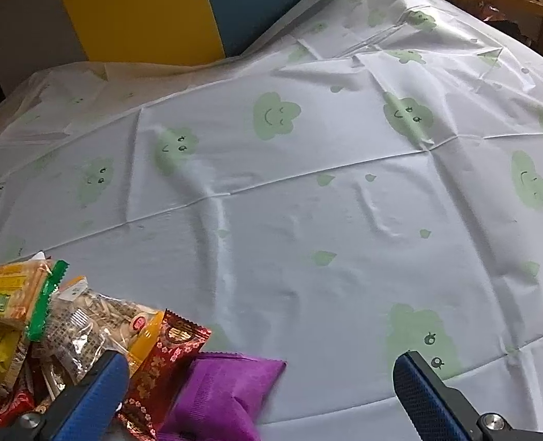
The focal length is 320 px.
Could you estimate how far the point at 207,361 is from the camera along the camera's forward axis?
0.161 m

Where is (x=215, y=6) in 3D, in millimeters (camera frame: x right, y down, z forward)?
(-133, -552, 669)

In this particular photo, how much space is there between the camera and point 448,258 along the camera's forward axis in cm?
18.3

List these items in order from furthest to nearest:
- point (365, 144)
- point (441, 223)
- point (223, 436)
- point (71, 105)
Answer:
1. point (71, 105)
2. point (365, 144)
3. point (441, 223)
4. point (223, 436)

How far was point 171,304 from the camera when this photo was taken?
0.663ft

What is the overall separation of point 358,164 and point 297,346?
14.4 centimetres

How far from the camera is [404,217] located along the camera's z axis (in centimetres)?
20.6

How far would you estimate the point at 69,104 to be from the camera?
0.597 meters

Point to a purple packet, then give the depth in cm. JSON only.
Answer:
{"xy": [219, 402], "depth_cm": 13.0}

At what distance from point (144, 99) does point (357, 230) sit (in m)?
0.622

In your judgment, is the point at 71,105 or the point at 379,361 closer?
the point at 379,361

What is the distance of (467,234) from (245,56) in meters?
0.706

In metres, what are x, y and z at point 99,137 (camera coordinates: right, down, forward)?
(-0.204, -0.106, 0.335)

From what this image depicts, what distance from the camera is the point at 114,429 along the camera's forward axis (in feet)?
0.509

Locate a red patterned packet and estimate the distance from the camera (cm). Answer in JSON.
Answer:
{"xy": [160, 374], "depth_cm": 15.9}

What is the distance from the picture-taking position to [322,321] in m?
0.178

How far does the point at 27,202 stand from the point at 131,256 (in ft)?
0.692

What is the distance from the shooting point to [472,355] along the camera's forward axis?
14.6 cm

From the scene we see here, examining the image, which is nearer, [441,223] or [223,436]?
[223,436]
